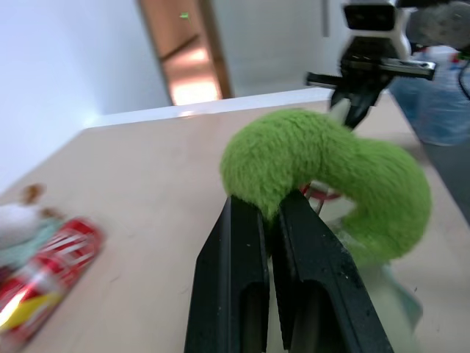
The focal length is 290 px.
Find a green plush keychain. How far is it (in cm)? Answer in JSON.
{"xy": [323, 169], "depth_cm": 8.2}
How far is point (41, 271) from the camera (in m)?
0.302
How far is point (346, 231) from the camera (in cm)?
9.0
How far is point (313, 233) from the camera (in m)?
0.067
